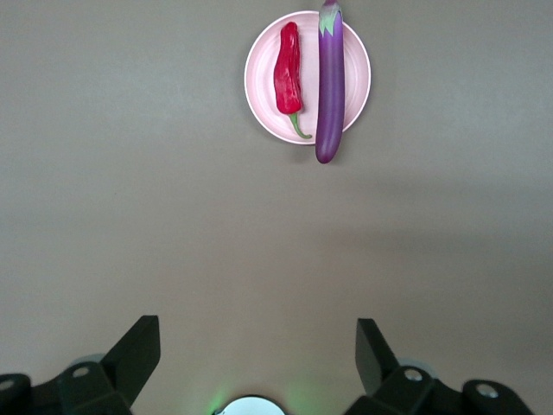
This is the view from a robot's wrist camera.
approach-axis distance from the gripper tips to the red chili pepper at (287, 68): 36.6 centimeters
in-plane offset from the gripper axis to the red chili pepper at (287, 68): right: 2.2 centimeters, up: 24.7 centimeters
